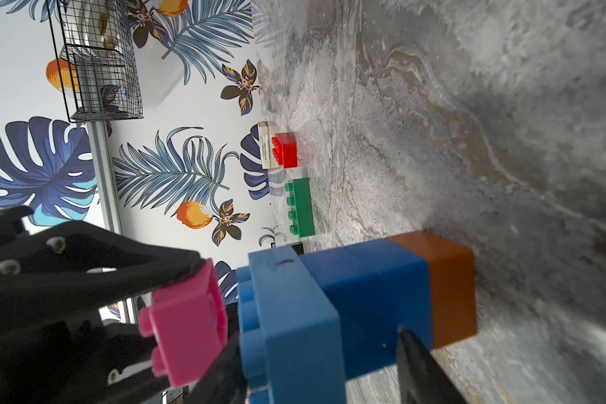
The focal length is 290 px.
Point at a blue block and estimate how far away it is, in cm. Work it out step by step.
Pixel: (291, 347)
Edge pixels: (241, 352), (341, 342)
Span in the image = √((341 − 241)² + (352 − 342)²) = 100 px
Real span ≈ 2.3 cm
Depth = focal length × real span ÷ span in the image = 290 × 2.3 ÷ 100 = 6.7 cm
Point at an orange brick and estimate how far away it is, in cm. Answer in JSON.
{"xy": [449, 258], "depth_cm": 10.0}
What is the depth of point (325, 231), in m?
0.292
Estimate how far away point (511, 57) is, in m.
0.083
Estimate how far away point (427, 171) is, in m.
0.125
